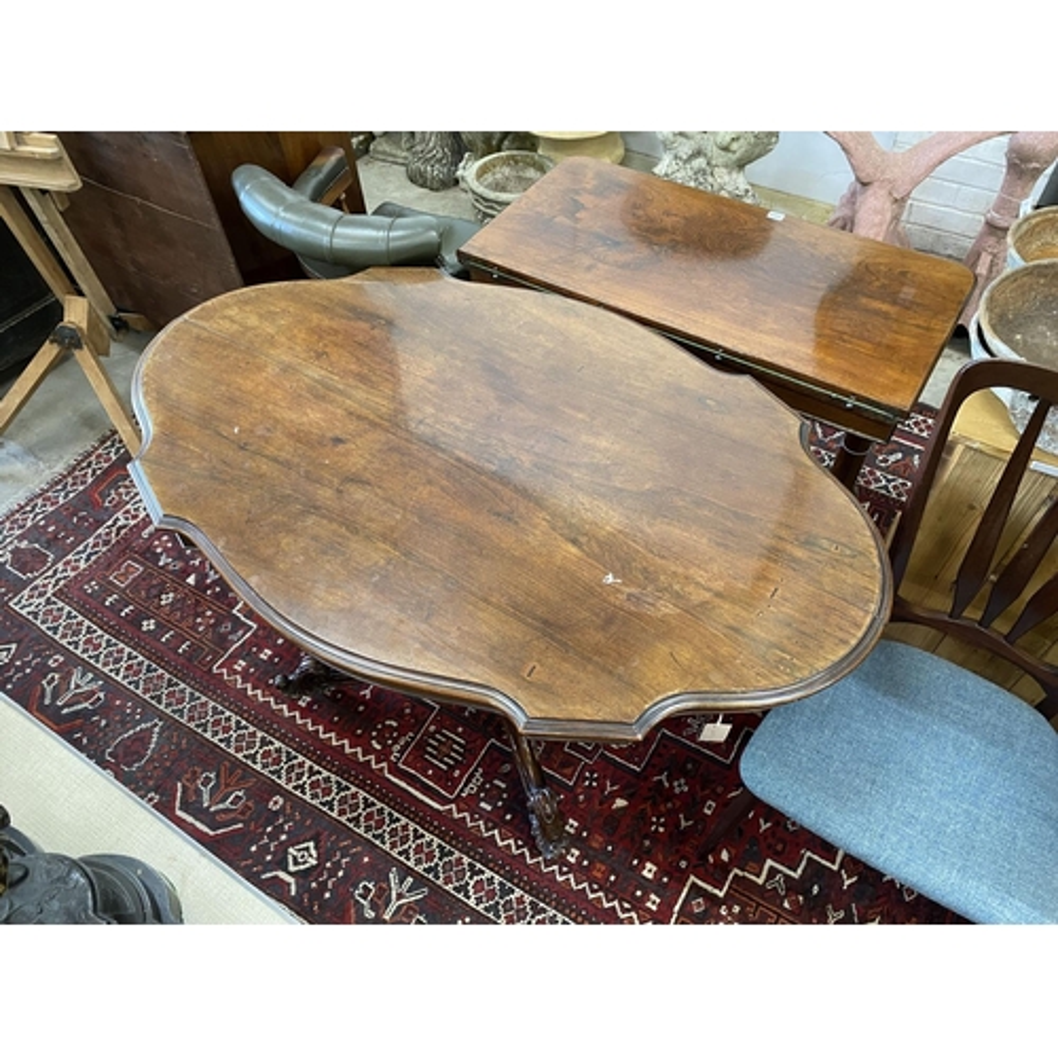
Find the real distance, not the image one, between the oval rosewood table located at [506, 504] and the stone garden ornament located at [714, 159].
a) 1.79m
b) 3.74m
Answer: a
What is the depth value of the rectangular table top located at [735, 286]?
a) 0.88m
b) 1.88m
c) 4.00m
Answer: b
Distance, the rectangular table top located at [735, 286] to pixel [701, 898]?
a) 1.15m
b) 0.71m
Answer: a
